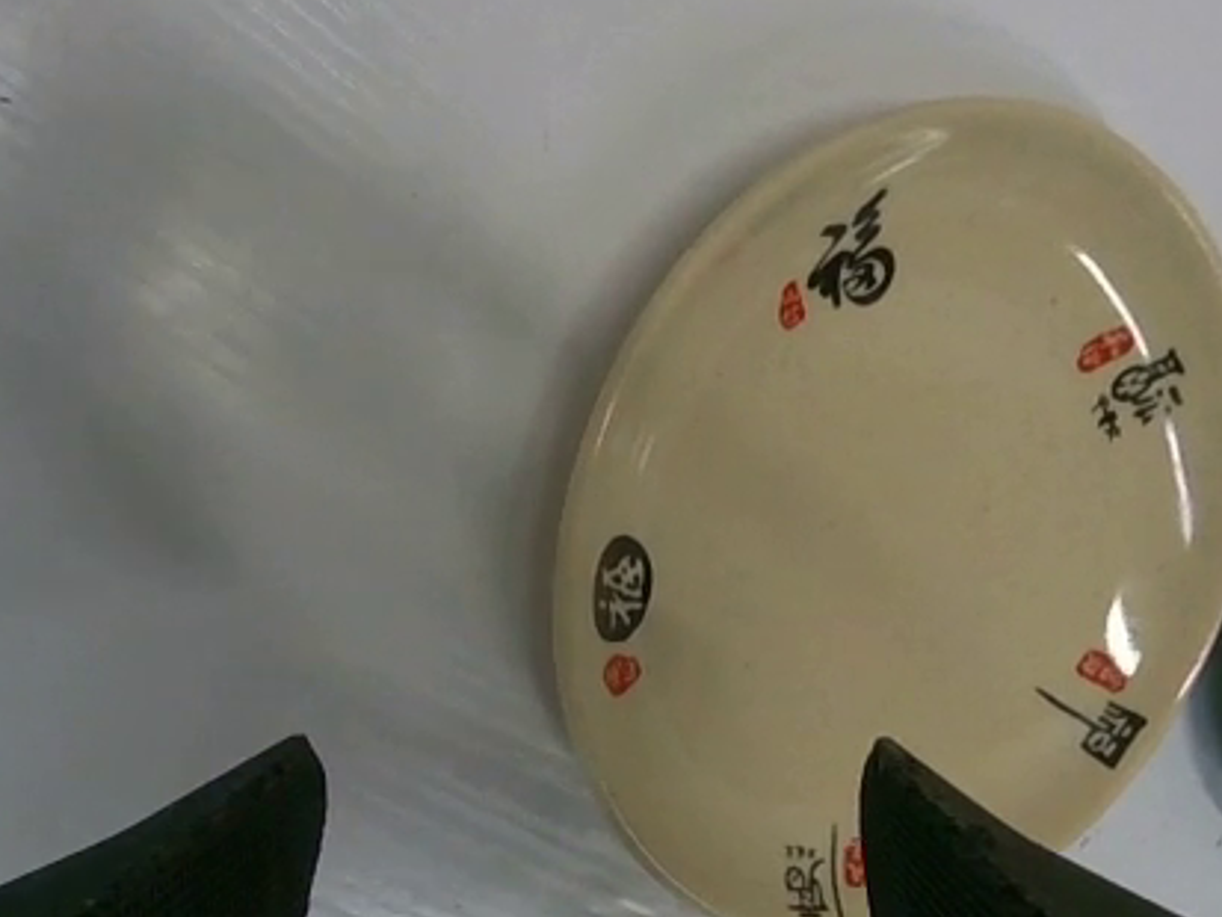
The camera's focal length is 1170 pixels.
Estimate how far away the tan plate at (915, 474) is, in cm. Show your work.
True size: about 15.2 cm
Opposite edges: (709, 910), (1100, 129)
Apparent size = sqrt((1100 - 709)^2 + (910 - 129)^2) = 873 px
Depth = focal length * true size / apparent size = 1170 * 15.2 / 873 = 20.4 cm
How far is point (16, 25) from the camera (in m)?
0.140
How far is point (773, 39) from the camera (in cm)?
18.2
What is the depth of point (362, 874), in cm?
19.3
